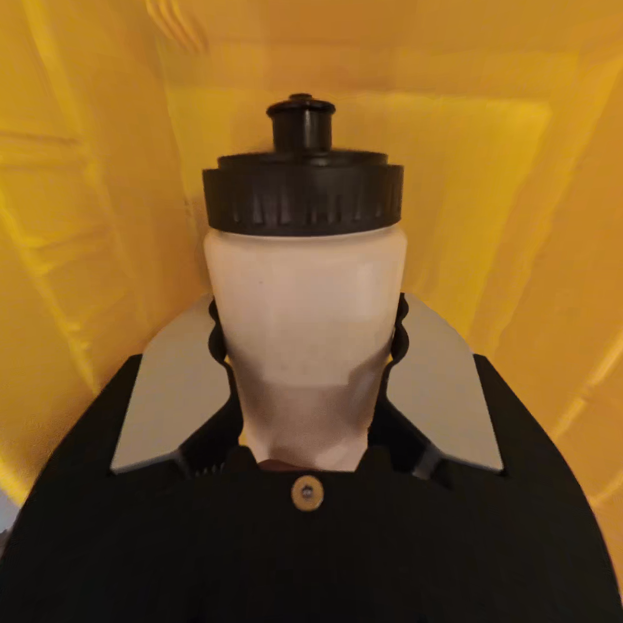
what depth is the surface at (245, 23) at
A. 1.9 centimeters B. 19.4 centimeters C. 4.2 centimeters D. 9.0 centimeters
D
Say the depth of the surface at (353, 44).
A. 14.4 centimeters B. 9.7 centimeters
B
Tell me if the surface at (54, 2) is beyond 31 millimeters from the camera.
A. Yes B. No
A
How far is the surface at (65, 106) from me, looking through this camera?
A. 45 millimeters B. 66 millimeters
B
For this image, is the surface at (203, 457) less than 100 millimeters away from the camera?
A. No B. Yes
B
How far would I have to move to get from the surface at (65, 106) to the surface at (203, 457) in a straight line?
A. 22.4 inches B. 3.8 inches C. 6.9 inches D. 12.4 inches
B
